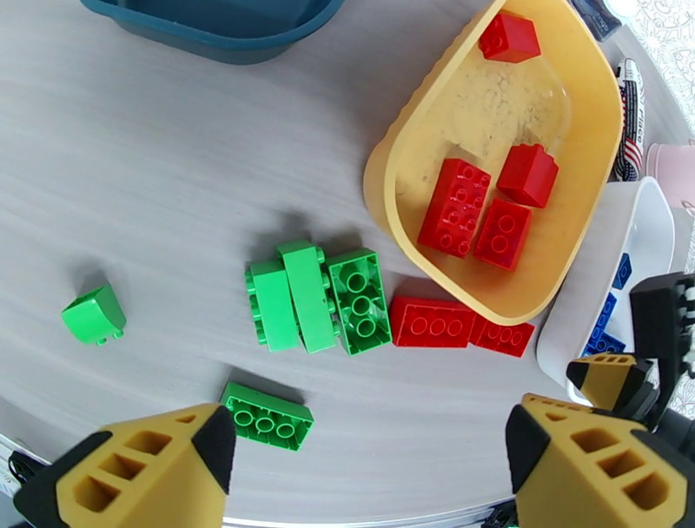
In the pointing direction, the distance still to close between the jaws and the yellow container near [381, 188] is 11.7 cm.
With respect to the gripper tips, the lateral displacement of the yellow container near [381, 188] is 0.9 cm to the right.
